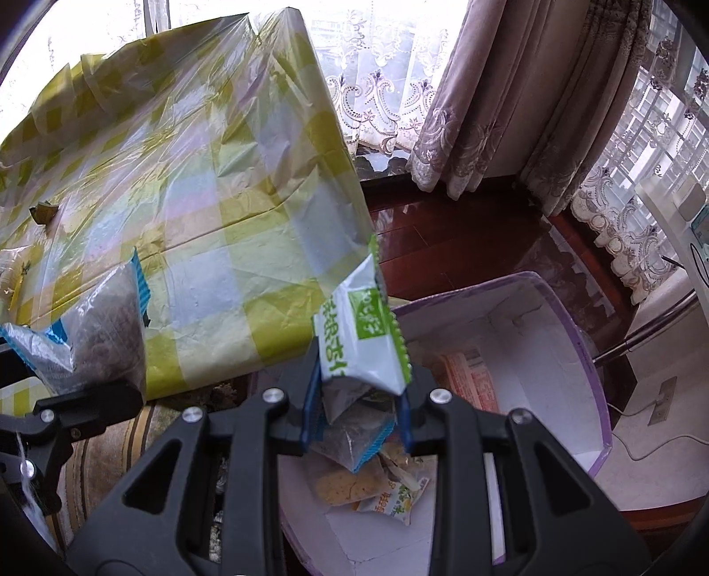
Measured from the camera, pixel 589,256 is 114.4 cm away.
Measured from the camera, pixel 243,483 is 4.4 cm away.
Measured from the camera, pixel 180,100 is 30.4 cm away.
Measured from the camera, pixel 404,155 is 113.9 cm away.
Measured from the camera, pixel 328,396 is 10.0 cm away.
